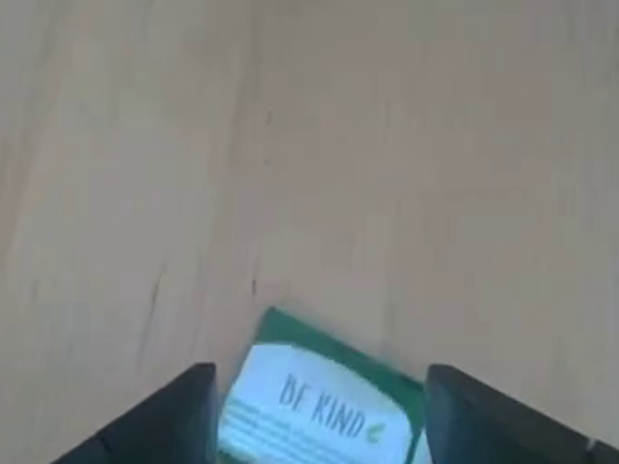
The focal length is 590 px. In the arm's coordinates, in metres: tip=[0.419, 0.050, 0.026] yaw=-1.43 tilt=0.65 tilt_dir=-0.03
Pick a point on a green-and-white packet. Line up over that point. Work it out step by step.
Green-and-white packet: at (321, 419)
Spot straight below the gripper: (288, 420)
Offset right in the image ≈ 0.008 m
Offset up in the image ≈ 0.001 m
Image right, in the arm's axes = (cos(yaw), sin(yaw)) = (cos(-1.43), sin(-1.43)) = (0.140, -0.990)
Image up, in the arm's axes = (-sin(yaw), cos(yaw)) = (0.990, 0.140)
Move = offset right × image right + offset up × image up = 0.008 × (0.140, -0.990) + 0.001 × (0.990, 0.140) = (0.002, -0.008) m
New position = tip + move = (0.419, 0.050) + (0.002, -0.008) = (0.421, 0.042) m
Distance to move = √(0.002² + (-0.008)²) = 0.008 m
Lined up already (within 0.02 m)? 0.008 < 0.02, so yes
